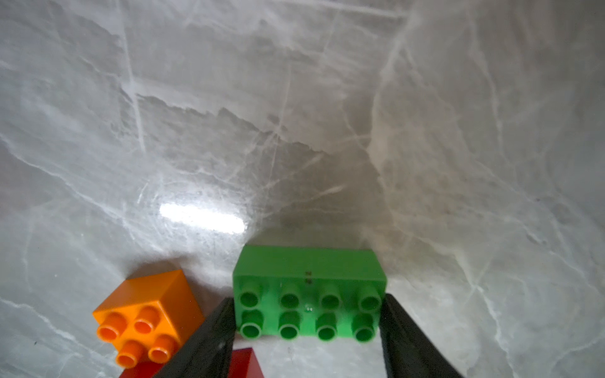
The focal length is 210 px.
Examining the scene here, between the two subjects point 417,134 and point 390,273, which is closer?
point 417,134

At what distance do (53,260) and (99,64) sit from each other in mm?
96

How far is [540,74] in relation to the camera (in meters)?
0.080

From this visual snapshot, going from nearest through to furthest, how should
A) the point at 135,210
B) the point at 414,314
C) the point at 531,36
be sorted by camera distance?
the point at 531,36
the point at 135,210
the point at 414,314

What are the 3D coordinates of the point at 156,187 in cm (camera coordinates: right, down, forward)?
(-6.4, 0.0, 9.4)

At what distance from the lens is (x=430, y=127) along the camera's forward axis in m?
0.086

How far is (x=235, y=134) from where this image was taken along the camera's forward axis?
0.087 metres

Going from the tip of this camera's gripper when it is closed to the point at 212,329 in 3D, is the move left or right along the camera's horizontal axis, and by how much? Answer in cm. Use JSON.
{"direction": "left", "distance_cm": 3.3}

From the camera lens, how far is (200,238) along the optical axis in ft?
0.336

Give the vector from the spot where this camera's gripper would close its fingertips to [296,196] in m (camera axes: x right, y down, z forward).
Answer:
(-0.003, -0.047, 0.001)

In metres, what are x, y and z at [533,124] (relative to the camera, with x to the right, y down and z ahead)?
(0.094, -0.024, 0.086)

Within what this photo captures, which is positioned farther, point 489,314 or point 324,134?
point 489,314

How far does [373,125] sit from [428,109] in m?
0.022

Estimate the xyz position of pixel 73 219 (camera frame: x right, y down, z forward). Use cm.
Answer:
(-10.6, 1.4, 9.9)

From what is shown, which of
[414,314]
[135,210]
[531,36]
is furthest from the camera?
[414,314]

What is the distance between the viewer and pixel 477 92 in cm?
8.2

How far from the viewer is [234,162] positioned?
0.090 metres

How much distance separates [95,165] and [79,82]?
0.100 ft

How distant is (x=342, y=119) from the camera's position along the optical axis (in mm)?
85

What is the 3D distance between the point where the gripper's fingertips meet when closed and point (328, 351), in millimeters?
55

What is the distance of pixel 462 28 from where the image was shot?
7.5cm

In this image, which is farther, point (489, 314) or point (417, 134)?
point (489, 314)

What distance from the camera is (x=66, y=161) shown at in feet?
0.296

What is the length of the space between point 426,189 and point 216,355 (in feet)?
0.351

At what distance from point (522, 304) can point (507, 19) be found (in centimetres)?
13.2

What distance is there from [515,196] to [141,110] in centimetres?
16.3

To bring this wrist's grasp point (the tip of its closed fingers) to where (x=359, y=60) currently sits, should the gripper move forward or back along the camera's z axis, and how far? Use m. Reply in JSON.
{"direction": "back", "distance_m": 0.017}
